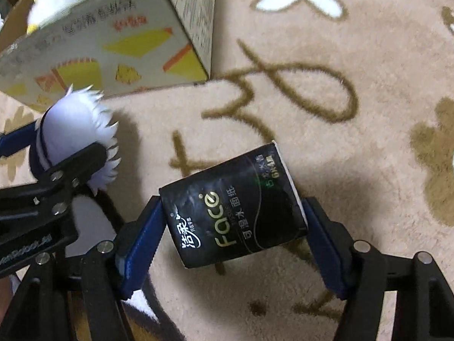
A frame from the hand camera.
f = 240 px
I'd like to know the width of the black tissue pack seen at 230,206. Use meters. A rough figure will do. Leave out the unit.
0.04

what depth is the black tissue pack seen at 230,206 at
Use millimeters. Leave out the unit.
100

